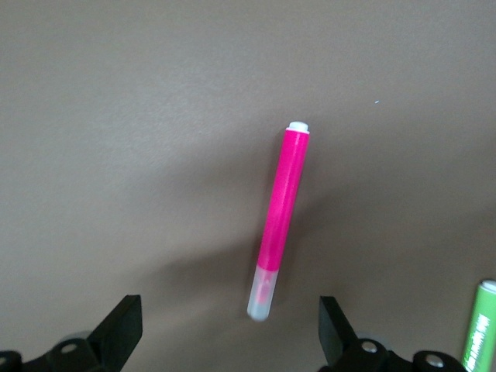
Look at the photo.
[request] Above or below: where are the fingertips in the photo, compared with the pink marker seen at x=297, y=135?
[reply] below
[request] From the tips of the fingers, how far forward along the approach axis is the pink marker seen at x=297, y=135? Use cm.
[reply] 1.7 cm
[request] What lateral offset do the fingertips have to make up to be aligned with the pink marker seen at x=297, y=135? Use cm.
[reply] right 3.7 cm
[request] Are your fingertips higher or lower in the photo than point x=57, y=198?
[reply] lower
